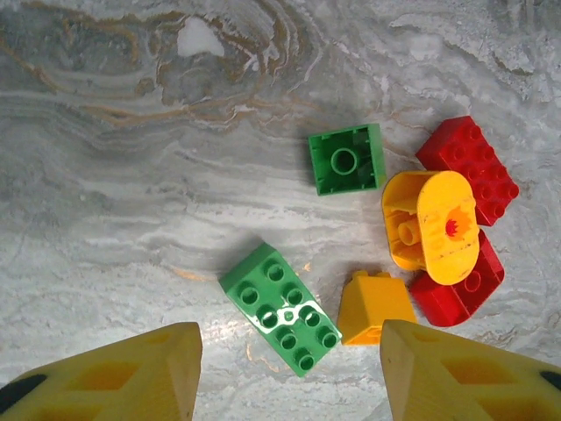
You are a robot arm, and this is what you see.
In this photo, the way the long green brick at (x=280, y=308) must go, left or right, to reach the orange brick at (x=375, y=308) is right.
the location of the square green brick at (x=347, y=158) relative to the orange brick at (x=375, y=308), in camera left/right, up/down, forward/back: 1.6 cm to the left, 7.8 cm up and 0.7 cm back
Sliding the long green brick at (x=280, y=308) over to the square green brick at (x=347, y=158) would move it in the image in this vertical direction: up.
